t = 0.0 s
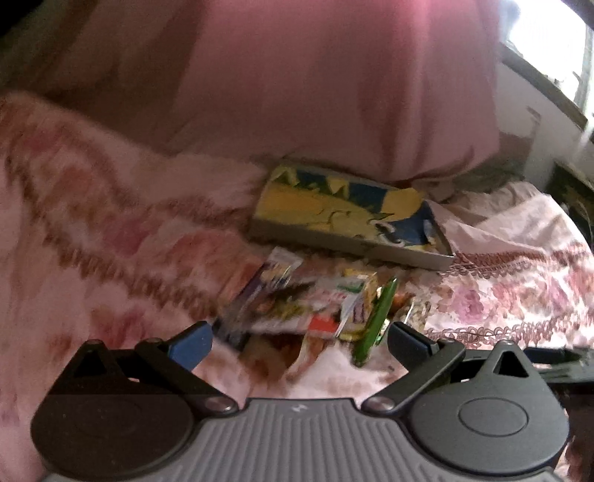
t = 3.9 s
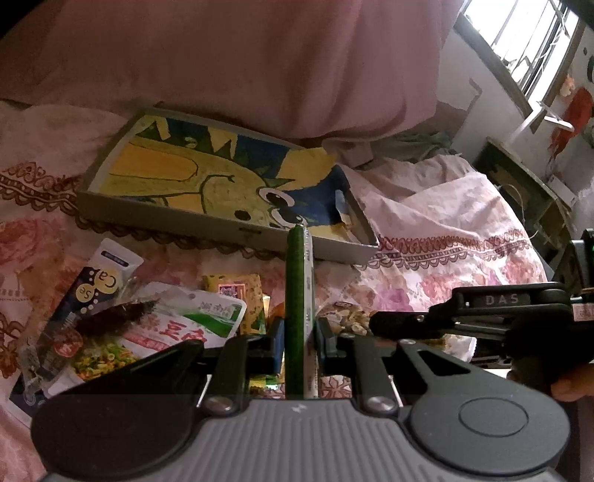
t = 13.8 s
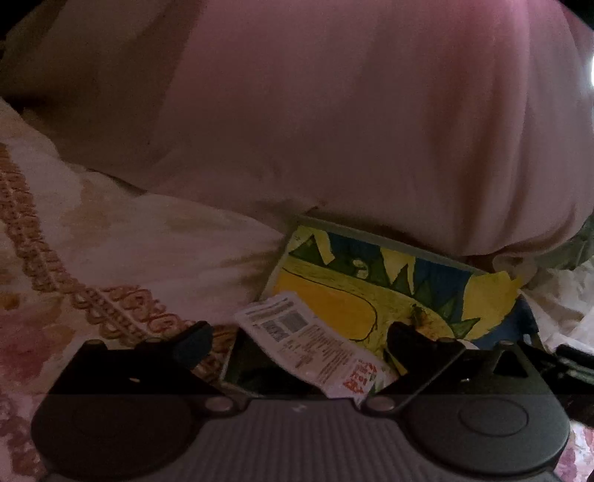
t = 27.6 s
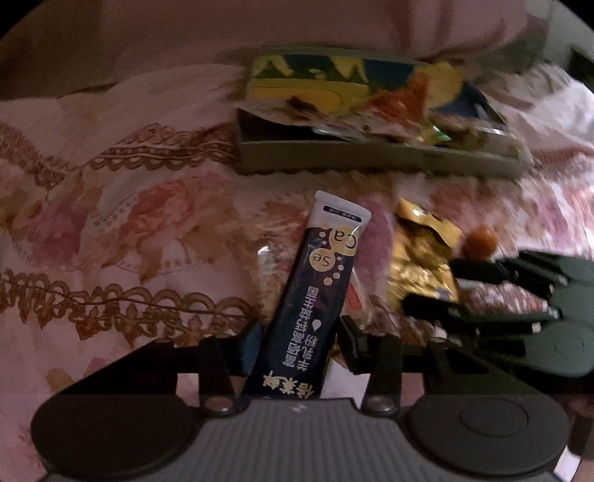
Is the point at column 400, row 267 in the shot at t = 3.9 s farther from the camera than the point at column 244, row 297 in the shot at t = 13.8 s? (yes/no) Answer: Yes.
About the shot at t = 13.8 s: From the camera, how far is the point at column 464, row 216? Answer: 411mm.
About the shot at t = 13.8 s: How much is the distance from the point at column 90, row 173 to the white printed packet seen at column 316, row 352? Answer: 408mm.
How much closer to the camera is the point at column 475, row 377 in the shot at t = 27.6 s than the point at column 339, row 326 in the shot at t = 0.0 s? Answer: 188mm.
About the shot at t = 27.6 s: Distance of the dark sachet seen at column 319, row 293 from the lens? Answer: 154mm.
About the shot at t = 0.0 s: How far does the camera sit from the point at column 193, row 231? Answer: 422mm.
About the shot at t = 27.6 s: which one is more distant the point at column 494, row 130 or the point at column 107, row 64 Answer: The point at column 107, row 64.
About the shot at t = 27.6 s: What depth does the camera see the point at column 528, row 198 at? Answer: 255mm.
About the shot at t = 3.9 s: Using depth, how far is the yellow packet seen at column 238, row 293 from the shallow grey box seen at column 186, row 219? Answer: 90mm.
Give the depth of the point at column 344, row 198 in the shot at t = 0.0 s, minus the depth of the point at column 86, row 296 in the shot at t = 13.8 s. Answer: 394mm.
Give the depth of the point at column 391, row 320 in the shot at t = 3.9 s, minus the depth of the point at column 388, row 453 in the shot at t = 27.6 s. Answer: 142mm.
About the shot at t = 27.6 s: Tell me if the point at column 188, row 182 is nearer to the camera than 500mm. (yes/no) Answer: Yes.
